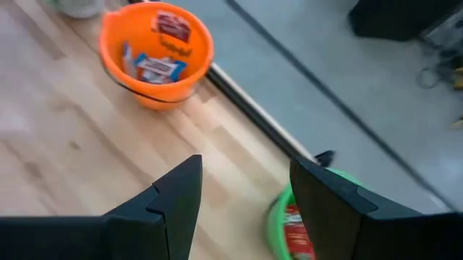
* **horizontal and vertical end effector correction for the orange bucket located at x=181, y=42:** left: 4.1 inches and up: 2.0 inches
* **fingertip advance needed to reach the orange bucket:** 14.9 inches
